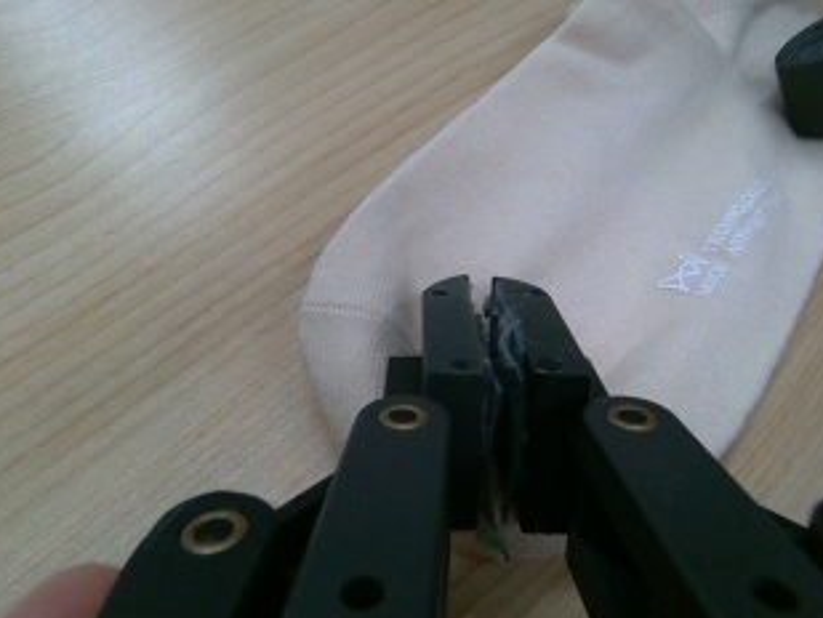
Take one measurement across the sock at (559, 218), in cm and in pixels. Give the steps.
Actual size ≈ 8.8 cm
Opposite edges: (431, 142), (780, 351)
Size in pixels = √((780 − 431)² + (351 − 142)²) = 407 px
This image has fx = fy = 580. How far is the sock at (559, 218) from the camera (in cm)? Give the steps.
Distance from the camera = focal length × actual size / size in pixels = 580 × 8.8 / 407 = 12.5 cm
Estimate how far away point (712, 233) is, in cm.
13.4
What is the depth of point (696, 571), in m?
0.049
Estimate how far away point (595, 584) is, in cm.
7.1
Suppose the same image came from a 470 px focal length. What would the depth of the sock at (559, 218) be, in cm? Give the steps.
Distance from the camera = focal length × actual size / size in pixels = 470 × 8.8 / 407 = 10.2 cm
